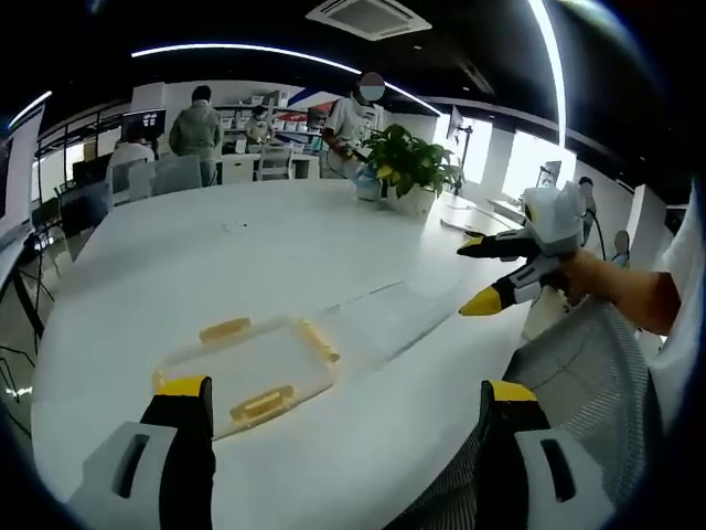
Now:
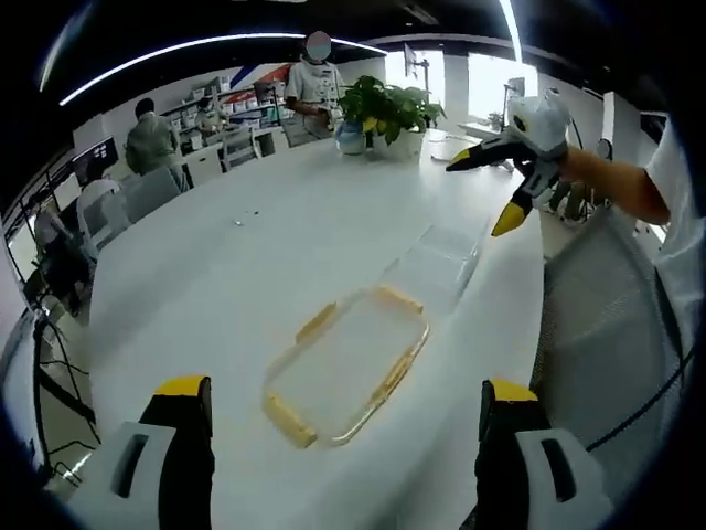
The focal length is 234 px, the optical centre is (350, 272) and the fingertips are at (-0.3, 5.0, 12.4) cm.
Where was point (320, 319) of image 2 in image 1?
[229, 328]
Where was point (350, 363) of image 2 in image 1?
[238, 378]
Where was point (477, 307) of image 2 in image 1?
[400, 377]
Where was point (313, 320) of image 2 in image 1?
[220, 326]
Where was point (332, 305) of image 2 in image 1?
[246, 320]
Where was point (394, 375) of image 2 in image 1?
[257, 405]
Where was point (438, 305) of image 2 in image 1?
[361, 360]
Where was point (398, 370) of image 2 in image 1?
[265, 402]
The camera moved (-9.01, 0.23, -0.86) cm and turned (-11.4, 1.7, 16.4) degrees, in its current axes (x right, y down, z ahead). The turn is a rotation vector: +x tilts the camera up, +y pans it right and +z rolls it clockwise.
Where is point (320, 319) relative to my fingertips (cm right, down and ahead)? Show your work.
In image 1: (229, 328)
Lens distortion: too large to triangulate
Estimated depth ~ 24.3 cm
Right of the camera = (x - centre x) * depth / focal length = (320 - 350) * 24.3 / 234 = -3.1 cm
Down from the camera = (y - centre y) * depth / focal length = (319 - 272) * 24.3 / 234 = 4.9 cm
Offset = (right, down, depth) - fingertips = (-3.1, 4.9, 24.3) - (-0.3, 5.0, 12.4) = (-2.8, -0.1, 11.9) cm
Between the fingers? no
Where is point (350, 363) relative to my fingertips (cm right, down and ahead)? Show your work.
In image 1: (238, 378)
Lens distortion: too large to triangulate
Estimated depth ~ 23.0 cm
Right of the camera ~ 0.0 cm
Down from the camera ~ 9.4 cm
Offset = (right, down, depth) - fingertips = (0.0, 9.4, 23.0) - (-0.3, 5.0, 12.4) = (0.3, 4.4, 10.6) cm
Between the fingers? no
